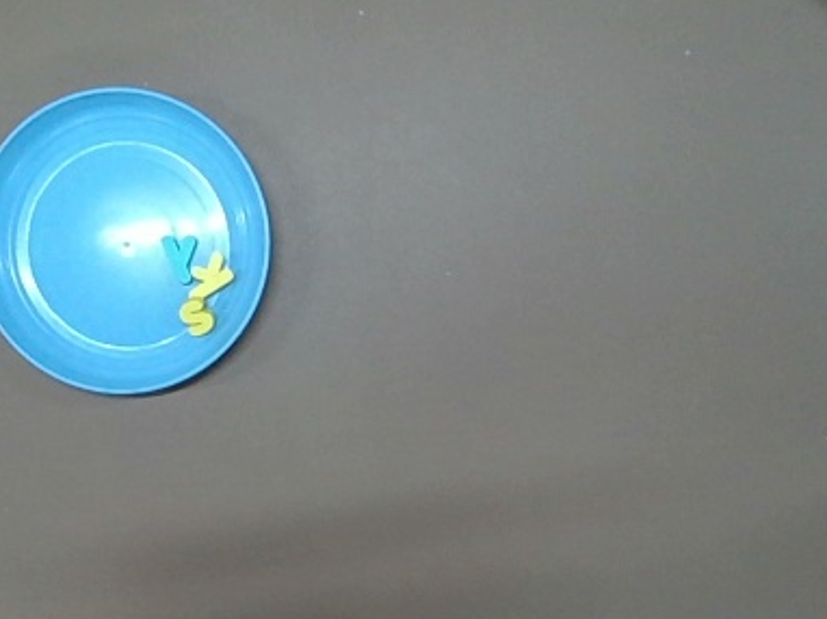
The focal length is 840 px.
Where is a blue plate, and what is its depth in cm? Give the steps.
Location: (115, 182)
Edge pixels: (121, 89), (121, 392)
Apparent size = 392 − 89 = 303 px
Physical size ≈ 19.8 cm
Distance = focal length × physical size ÷ apparent size = 840 × 19.8 ÷ 303 = 54.9 cm
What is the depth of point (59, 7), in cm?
55.8
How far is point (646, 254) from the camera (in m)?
0.561
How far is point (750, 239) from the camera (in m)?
0.558
